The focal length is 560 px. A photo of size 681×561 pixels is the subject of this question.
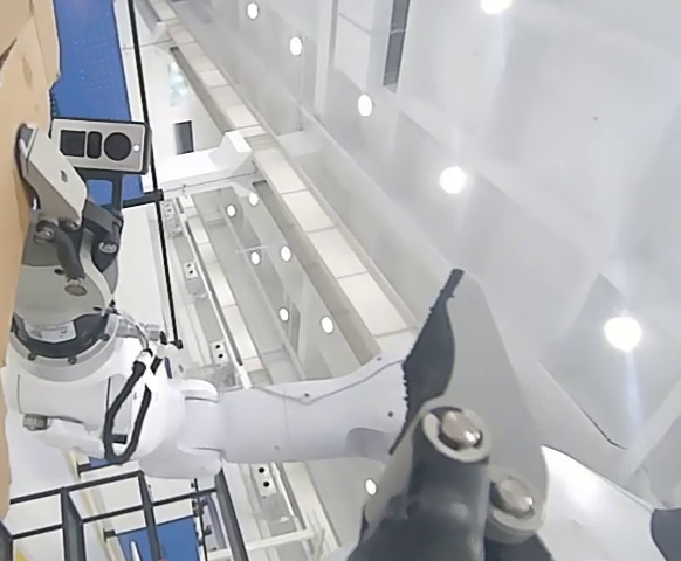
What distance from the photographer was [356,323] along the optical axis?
6.029 metres

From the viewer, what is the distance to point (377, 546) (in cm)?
7.5

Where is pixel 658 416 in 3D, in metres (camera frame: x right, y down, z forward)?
(2.077, 0.907, 4.550)

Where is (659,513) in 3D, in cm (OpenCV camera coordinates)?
(26.0, 19.4, 56.5)

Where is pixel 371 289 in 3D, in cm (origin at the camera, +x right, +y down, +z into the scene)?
(30.0, 8.7, 618.0)

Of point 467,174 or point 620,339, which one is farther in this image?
point 467,174

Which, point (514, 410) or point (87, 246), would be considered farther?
point (87, 246)

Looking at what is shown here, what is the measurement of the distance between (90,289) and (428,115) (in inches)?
214.67

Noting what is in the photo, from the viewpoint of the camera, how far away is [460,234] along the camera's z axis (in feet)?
18.046

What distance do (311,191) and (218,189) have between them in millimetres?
1242

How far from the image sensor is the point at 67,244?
24.5 cm

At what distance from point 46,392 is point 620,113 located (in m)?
4.542

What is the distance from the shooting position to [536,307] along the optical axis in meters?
5.125

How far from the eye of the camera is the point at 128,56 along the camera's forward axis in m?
3.088

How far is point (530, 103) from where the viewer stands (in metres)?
4.692

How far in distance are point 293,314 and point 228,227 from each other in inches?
54.42

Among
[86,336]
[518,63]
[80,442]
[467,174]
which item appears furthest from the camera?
[467,174]

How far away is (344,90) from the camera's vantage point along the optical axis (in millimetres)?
6202

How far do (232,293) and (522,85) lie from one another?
371.5 cm

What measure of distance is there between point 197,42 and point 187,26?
12.09 inches

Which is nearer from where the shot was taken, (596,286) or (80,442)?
(80,442)

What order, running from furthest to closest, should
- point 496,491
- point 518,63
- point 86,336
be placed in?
1. point 518,63
2. point 86,336
3. point 496,491

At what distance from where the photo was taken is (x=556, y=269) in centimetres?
491.3
